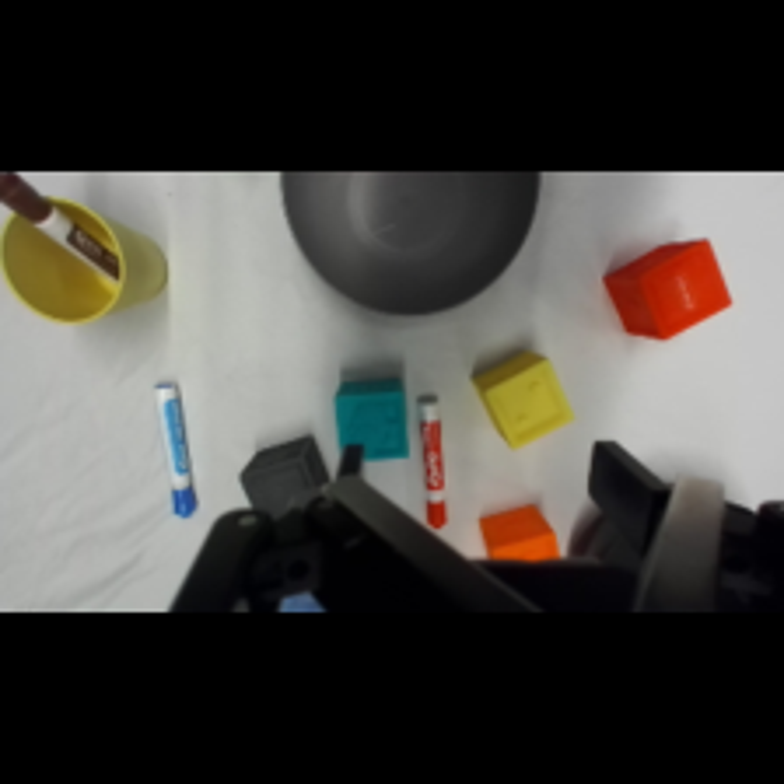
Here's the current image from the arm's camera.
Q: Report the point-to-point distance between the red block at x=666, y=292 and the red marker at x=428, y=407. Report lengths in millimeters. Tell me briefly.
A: roughly 204mm
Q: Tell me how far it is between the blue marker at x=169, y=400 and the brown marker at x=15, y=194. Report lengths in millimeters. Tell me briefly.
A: Roughly 178mm.
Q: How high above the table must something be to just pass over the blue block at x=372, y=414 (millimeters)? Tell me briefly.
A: It reaches 50mm.
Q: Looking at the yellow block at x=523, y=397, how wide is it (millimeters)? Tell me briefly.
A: Just about 60mm.
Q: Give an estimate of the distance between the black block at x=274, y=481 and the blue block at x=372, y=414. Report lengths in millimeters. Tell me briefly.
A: They're about 97mm apart.
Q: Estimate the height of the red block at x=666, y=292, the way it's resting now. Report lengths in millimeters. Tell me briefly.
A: Its top is 54mm up.
